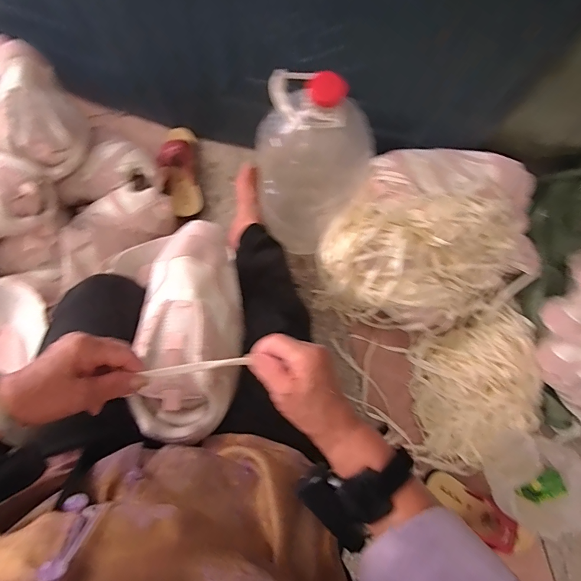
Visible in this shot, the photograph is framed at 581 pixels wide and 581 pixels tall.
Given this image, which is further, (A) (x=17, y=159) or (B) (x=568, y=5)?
(A) (x=17, y=159)

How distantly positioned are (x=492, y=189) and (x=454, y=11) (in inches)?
12.10

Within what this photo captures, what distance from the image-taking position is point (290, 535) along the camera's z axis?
32.6 centimetres

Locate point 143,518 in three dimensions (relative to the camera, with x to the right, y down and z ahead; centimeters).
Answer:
(-9.0, 14.1, 22.9)

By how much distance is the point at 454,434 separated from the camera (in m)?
0.754

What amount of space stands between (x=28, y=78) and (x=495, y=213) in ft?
2.900

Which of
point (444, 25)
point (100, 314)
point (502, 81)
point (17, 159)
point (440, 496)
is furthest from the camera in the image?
point (440, 496)

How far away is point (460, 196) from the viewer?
26.71 inches

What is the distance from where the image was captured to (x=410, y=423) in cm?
80.0

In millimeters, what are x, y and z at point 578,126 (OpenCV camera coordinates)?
(523, -298, 675)

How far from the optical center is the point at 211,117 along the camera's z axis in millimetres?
862

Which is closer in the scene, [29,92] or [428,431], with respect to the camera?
[29,92]

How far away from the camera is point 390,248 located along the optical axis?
676 millimetres

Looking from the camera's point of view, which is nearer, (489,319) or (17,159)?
(17,159)

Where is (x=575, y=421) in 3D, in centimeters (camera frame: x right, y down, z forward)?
(60.5, 27.8, 78.8)

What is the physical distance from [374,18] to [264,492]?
2.098 ft

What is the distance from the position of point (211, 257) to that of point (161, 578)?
32.8 centimetres

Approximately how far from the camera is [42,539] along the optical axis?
0.682 ft

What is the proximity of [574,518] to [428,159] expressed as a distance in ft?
2.476

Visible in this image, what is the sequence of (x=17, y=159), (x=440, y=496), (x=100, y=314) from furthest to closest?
(x=440, y=496) → (x=17, y=159) → (x=100, y=314)

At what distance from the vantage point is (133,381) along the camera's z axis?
334mm

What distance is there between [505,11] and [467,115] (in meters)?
0.181

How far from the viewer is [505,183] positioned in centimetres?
70.7
